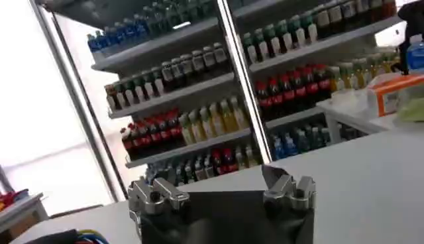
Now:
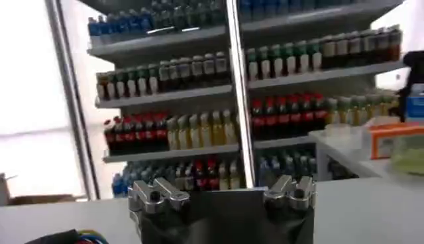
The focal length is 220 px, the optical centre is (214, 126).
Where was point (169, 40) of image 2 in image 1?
[166, 41]
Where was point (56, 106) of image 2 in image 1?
[72, 124]
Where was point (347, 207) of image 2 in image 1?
[359, 161]
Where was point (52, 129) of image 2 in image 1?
[72, 147]
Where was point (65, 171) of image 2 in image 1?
[92, 183]
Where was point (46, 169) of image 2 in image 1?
[75, 184]
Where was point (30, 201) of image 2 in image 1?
hidden
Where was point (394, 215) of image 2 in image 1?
[402, 159]
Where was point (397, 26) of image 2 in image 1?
out of view
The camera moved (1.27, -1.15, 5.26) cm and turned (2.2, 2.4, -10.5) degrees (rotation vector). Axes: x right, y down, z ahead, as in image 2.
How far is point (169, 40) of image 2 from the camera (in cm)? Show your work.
Match in image 1: (166, 41)
Lens distortion: small
With the camera's turn undone = (166, 41) rotated by (-2.2, -2.4, 10.5) degrees = (173, 42)
Shift in x = 173 - 169 = 4 px, too small to triangulate
Depth by eye ≈ 134.2 cm
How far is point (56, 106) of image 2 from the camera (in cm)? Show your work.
Match in image 1: (72, 124)
Lens distortion: small
With the camera's turn undone = (72, 124) rotated by (-2.2, -2.4, 10.5) degrees = (61, 105)
Shift in x = 61 - 56 = 5 px, too small to triangulate
Depth by eye ≈ 218.6 cm
